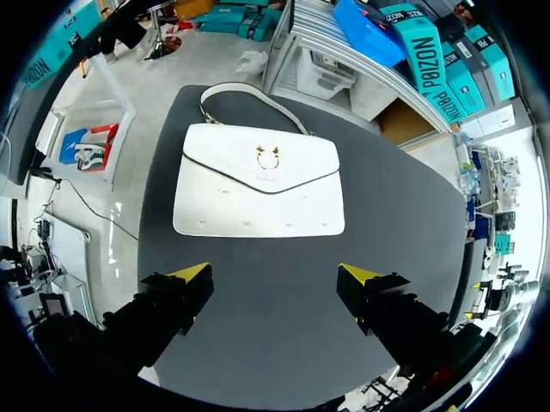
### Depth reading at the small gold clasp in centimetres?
Approximately 19.6 centimetres.

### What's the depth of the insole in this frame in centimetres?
I don't see the insole anywhere in the frame.

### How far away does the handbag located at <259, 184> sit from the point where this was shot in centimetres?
Depth: 18.9 centimetres.

